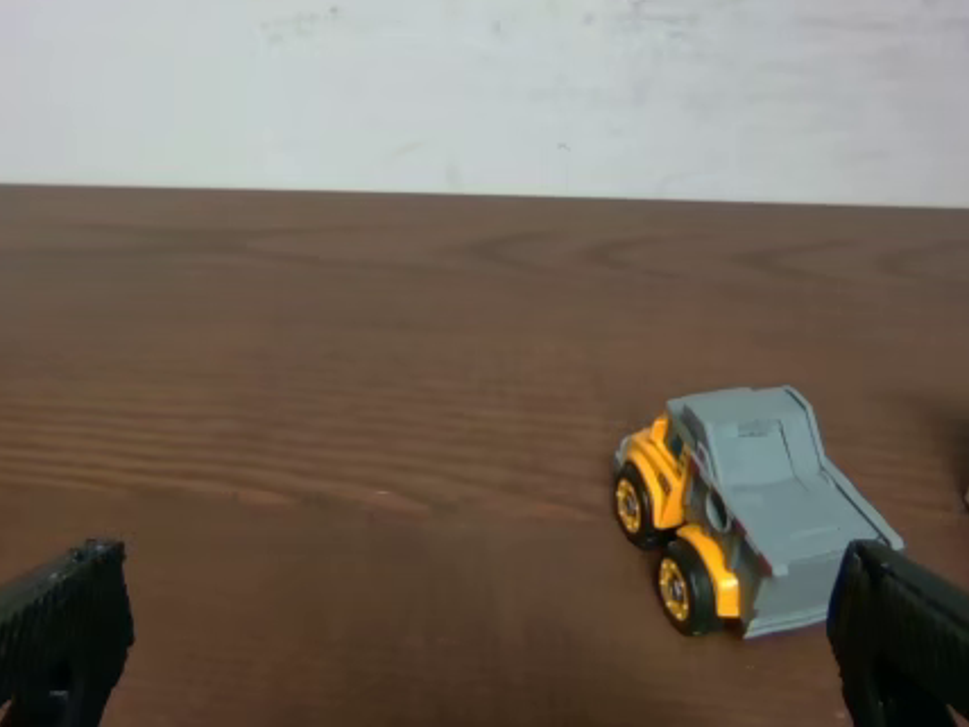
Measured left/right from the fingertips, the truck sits 4 inches to the right.
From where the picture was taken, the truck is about 10 inches away.
